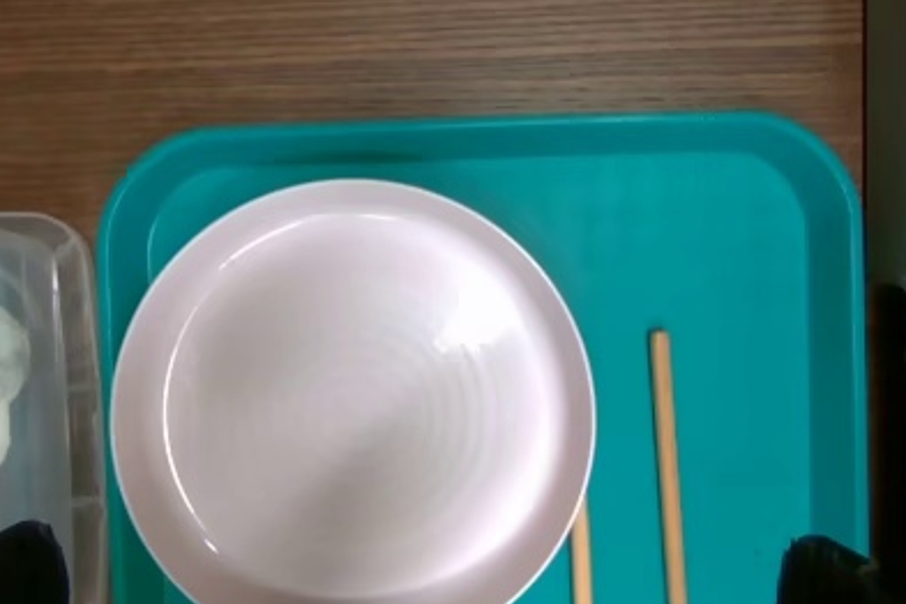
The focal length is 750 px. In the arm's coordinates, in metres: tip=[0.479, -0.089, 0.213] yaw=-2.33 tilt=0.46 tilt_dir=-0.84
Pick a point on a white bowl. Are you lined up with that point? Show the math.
White bowl: at (353, 416)
Going straight down, the gripper lands at: (402, 381)
Gap right in the picture: about -0.020 m
Gap up in the picture: about -0.014 m
Picture right, in the arm's axes = (cos(yaw), sin(yaw)) = (cos(-2.33), sin(-2.33)) = (-0.688, -0.725)
Picture up, in the arm's axes = (-sin(yaw), cos(yaw)) = (0.725, -0.688)
Move = gap right * picture right + gap up * picture up = -0.020 * (-0.688, -0.725) + (-0.014) * (0.725, -0.688) = (0.004, 0.024) m
New position = tip + move = (0.479, -0.089) + (0.004, 0.024) = (0.483, -0.065) m
Distance to move = sqrt(0.004^2 + 0.024^2) = 0.024 m
Lined up (within 0.02 m)? 0.024 >= 0.02, so no
